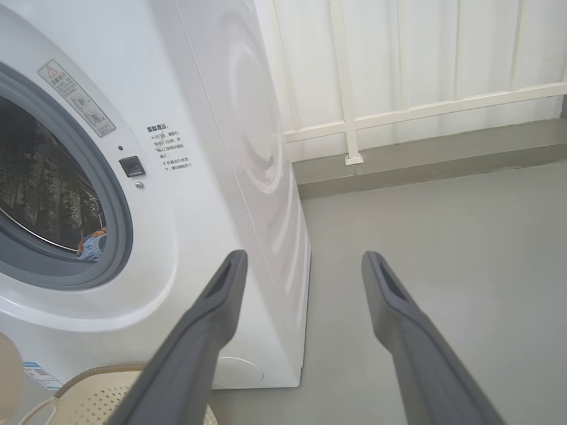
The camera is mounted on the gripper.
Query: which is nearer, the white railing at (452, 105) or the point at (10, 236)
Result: the point at (10, 236)
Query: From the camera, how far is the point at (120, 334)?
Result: 0.478 meters
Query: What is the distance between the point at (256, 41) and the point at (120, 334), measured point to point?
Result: 0.593 meters
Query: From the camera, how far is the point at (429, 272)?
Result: 0.721 meters
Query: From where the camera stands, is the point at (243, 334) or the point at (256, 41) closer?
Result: the point at (243, 334)
